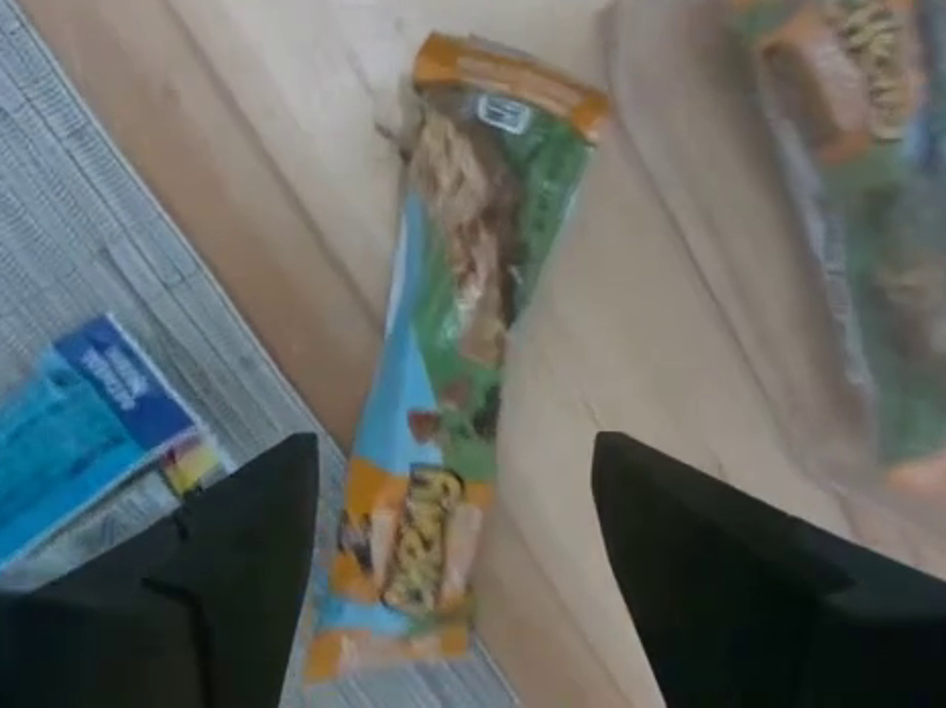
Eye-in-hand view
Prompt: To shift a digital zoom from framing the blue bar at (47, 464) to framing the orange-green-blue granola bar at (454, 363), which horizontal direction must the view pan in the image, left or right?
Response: right

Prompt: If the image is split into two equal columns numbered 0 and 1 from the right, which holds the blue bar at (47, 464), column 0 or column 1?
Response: column 1

